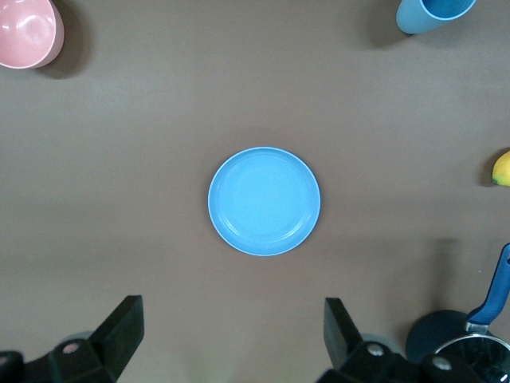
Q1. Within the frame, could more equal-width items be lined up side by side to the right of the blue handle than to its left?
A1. No

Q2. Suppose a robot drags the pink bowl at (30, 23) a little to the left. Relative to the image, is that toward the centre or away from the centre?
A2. Away from the centre

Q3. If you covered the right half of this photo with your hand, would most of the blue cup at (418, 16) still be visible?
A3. No

